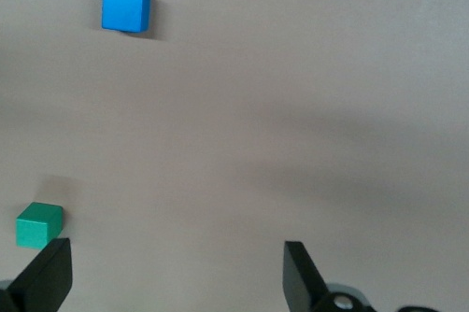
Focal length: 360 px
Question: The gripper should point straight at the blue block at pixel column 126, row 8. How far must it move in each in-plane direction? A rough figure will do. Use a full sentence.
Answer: For a straight-on approach to the blue block at pixel column 126, row 8, shift the end effector 8 cm left and 16 cm up.

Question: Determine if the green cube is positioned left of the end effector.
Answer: Yes.

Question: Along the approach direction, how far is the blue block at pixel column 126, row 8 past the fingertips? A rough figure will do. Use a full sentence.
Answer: Moving straight along its axis, the tool tip reaches the level of the blue block at pixel column 126, row 8 after 30 cm.

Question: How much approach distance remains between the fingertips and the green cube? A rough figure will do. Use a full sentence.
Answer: The forward distance from the fingertips along the gripper's pointing direction to the green cube is 36 cm.

